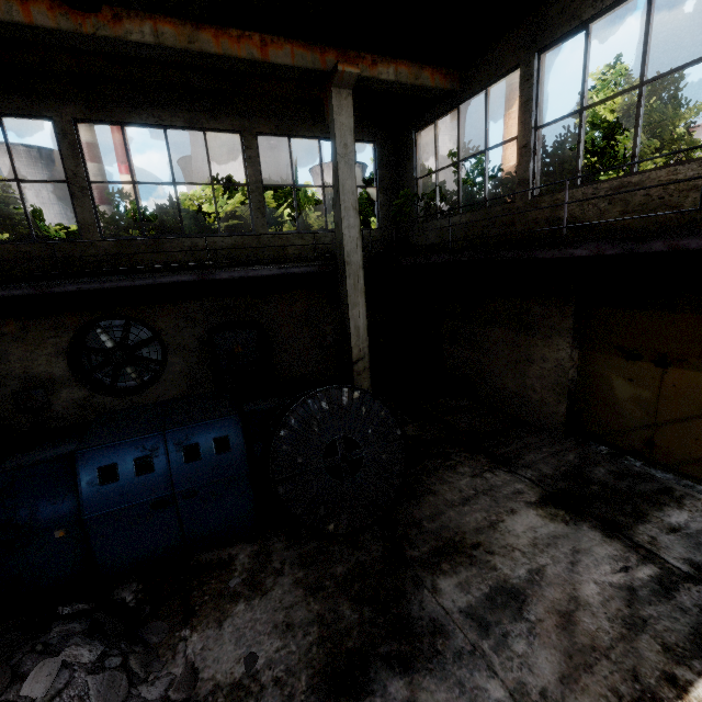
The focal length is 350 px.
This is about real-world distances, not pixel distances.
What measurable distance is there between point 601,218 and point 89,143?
87816 mm

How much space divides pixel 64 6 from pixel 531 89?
8.15m

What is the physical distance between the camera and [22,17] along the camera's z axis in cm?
527

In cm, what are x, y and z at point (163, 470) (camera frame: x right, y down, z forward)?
(-260, 166, 488)

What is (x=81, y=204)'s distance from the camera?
829 cm

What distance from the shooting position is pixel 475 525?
5.26 metres

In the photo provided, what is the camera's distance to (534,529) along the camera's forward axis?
5.11 m

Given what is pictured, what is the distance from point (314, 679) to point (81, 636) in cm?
247

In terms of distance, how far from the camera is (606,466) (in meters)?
6.43

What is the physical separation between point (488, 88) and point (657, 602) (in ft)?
31.6

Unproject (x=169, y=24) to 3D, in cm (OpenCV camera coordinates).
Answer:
(-311, -558, 600)

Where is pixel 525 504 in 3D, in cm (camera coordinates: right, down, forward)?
(281, 246, 564)

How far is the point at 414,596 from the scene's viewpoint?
4238 mm

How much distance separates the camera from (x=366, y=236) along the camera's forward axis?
1146cm

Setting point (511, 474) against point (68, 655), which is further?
point (511, 474)

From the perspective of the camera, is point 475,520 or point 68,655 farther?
point 475,520

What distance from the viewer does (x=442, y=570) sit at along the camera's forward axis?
4.55m

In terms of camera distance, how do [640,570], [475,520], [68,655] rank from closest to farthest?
[68,655], [640,570], [475,520]

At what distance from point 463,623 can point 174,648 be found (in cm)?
318

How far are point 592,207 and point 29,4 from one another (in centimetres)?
959

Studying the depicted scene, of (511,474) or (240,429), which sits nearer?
(240,429)

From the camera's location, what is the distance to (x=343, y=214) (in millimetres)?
7910

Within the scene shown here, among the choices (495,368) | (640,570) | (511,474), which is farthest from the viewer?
(495,368)
